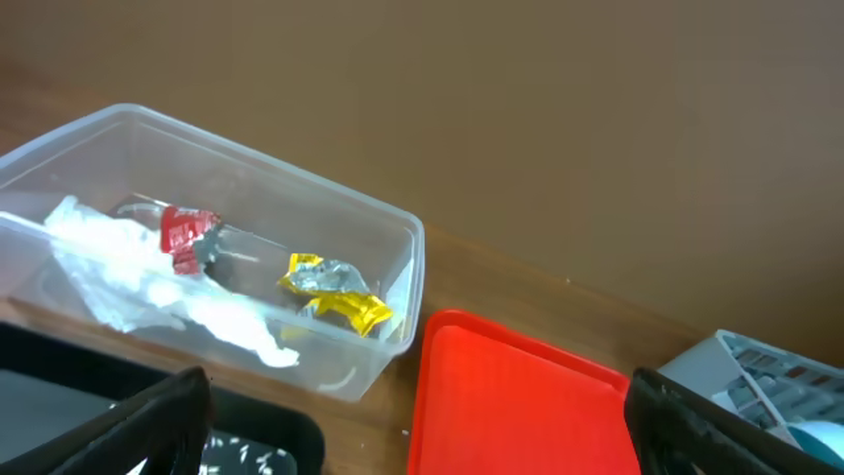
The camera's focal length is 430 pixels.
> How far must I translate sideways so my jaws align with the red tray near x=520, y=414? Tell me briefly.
About 10.0 cm right, I think.
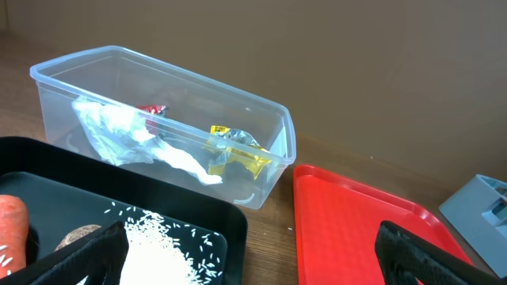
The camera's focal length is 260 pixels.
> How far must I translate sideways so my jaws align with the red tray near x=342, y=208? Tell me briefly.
About 14.7 cm right, I think.
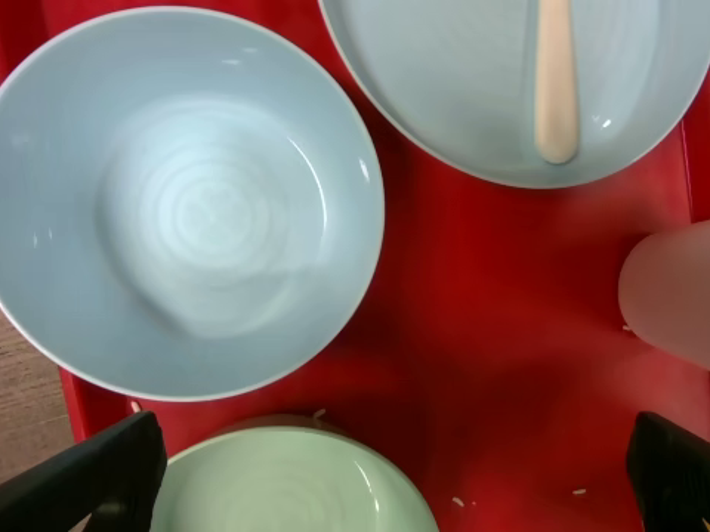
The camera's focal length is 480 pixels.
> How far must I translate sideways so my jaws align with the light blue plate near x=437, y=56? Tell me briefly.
About 1.6 cm right, I think.
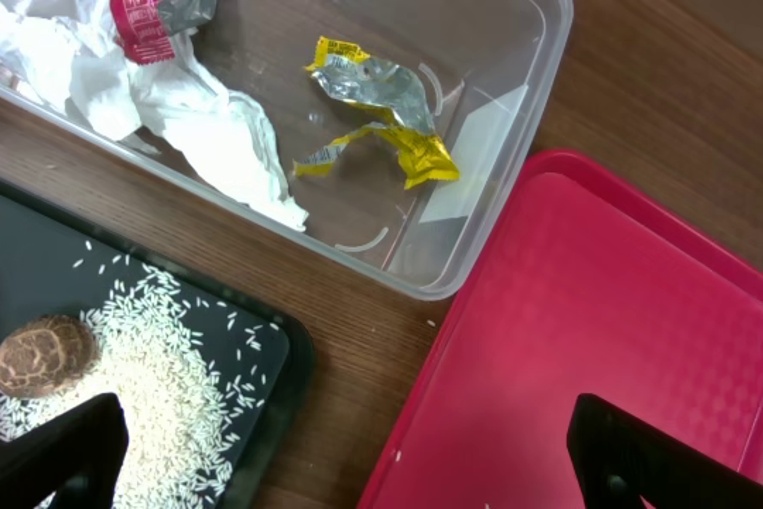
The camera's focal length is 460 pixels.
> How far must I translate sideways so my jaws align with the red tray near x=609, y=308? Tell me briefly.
About 19.6 cm right, I think.
